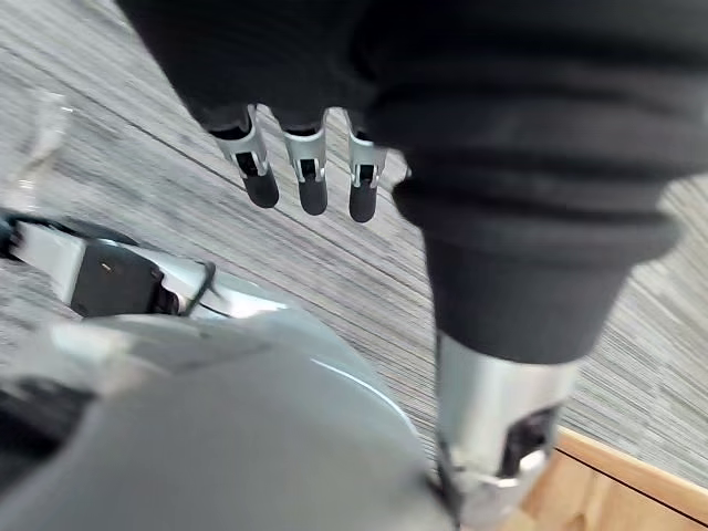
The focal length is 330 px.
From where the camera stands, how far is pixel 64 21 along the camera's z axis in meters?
0.45

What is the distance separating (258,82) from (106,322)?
110 mm

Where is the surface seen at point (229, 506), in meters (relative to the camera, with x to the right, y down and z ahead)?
(-0.034, 0.058, 0.085)

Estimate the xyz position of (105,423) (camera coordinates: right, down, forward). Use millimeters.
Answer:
(-71, 41, 93)

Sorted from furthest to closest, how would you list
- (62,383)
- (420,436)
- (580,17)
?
1. (420,436)
2. (62,383)
3. (580,17)

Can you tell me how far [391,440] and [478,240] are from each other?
0.10 m

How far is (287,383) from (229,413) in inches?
1.02

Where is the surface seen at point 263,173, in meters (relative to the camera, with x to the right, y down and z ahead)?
(-0.048, -0.050, 0.162)

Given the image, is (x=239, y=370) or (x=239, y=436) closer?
(x=239, y=436)

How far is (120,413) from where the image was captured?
97 millimetres

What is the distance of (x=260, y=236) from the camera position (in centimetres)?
52.7

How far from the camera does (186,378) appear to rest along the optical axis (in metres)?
0.12

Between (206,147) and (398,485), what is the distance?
53.5cm

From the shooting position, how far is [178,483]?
0.09 metres

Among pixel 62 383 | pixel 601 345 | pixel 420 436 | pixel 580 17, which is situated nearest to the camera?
pixel 580 17

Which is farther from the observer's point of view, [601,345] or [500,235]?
[601,345]

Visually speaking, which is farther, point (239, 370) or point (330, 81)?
point (239, 370)

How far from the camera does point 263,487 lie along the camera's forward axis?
0.09 meters

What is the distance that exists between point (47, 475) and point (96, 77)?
0.59 m

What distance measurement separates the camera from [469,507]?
0.09m

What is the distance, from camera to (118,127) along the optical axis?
18.65 inches

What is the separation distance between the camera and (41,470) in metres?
0.08

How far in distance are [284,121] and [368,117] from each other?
0.298 ft
